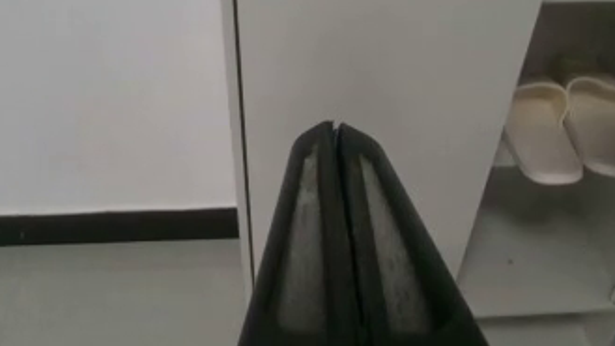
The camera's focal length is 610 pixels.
How far is the spot at pixel 587,129 to the spot at pixel 464,268 in inches? A rough figure will do. Write numbers in words.
ten inches
Which object has the greater depth, the spot at pixel 464,268 or the spot at pixel 587,129?
the spot at pixel 464,268
Depth reading at the spot at pixel 552,53 in inches? A rough figure will do. Write numbers in words.
thirty-two inches
Tell me whether the spot at pixel 404,81 is closer to the camera than the spot at pixel 4,154. Return a boolean.
true
What is the true 3D distance from the spot at pixel 404,81 to the spot at pixel 320,53 in inches? A rough figure will do. Write numbers in words.
three inches
Need depth of the spot at pixel 363,23 from the camera. Use inches. A rough figure will do. Write numbers in words.
eighteen inches
How far from the camera would you say the spot at pixel 320,53 is in inches? A rough figure will do. Write numbers in words.
nineteen inches
